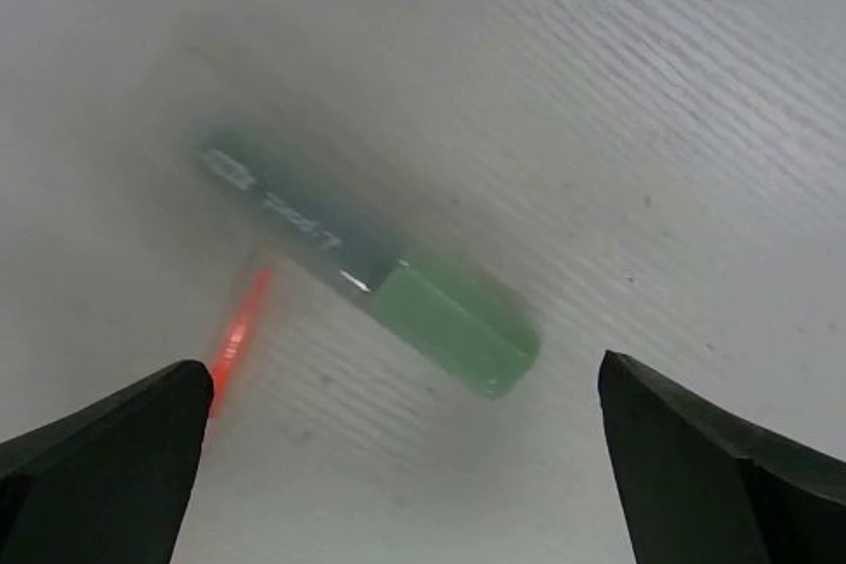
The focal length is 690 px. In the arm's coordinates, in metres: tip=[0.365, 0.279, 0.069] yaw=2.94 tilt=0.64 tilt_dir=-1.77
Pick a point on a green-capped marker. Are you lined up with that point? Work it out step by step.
Green-capped marker: at (433, 301)
Where the gripper would land if lowered straight down: (407, 331)
Offset right in the picture ~ 0.006 m
Offset up in the picture ~ 0.008 m
Picture right, in the arm's axes = (cos(yaw), sin(yaw)) = (cos(2.94), sin(2.94)) = (-0.980, 0.200)
Picture up, in the arm's axes = (-sin(yaw), cos(yaw)) = (-0.200, -0.980)
Move = offset right * picture right + offset up * picture up = 0.006 * (-0.980, 0.200) + 0.008 * (-0.200, -0.980) = (-0.007, -0.007) m
Goal = tip + move = (0.365, 0.279) + (-0.007, -0.007) = (0.358, 0.272) m
Distance to move = sqrt((-0.007)**2 + (-0.007)**2) = 0.010 m
Lined up (within 0.02 m)? 0.010 < 0.02, so yes
